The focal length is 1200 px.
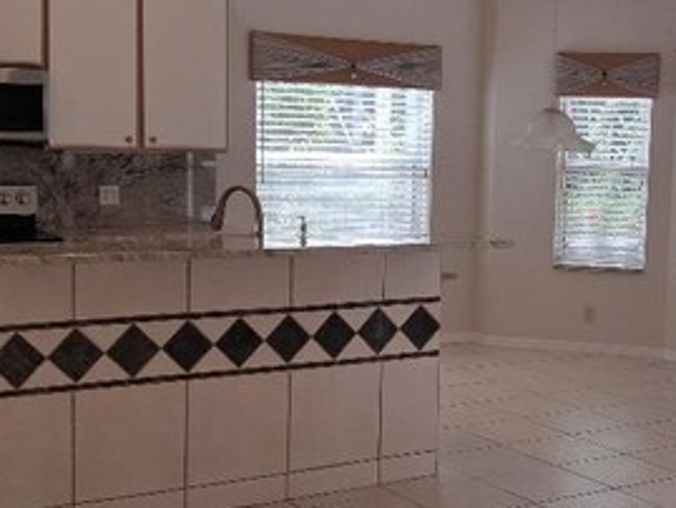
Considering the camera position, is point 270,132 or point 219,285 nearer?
point 219,285

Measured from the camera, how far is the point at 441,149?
7.82 m

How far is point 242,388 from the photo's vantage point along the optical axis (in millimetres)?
4522

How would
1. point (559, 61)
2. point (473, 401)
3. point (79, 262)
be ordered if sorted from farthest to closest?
point (559, 61) > point (473, 401) > point (79, 262)

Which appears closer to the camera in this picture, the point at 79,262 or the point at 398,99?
the point at 79,262

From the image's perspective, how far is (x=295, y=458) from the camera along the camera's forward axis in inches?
183

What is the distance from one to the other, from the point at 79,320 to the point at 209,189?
288cm

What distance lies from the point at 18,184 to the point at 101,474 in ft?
8.54

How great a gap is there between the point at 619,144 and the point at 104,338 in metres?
4.36

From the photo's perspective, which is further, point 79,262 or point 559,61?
point 559,61

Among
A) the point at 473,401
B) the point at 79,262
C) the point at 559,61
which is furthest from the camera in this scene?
the point at 559,61

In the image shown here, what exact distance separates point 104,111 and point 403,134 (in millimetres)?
2084

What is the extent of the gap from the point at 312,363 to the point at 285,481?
463 millimetres

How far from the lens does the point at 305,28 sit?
7.31m

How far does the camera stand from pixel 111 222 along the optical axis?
678cm

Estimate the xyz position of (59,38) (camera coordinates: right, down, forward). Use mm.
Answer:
(-1376, -1074, 6264)

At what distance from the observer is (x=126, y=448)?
4.36 metres

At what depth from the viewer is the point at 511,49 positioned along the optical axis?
7756 mm

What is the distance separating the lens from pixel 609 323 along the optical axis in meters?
7.71

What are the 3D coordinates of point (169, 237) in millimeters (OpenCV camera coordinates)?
(-663, -65, 4942)

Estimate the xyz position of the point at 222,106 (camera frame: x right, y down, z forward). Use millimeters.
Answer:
(-616, -800, 6684)

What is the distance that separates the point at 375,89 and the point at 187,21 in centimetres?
148

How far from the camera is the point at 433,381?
4905 mm
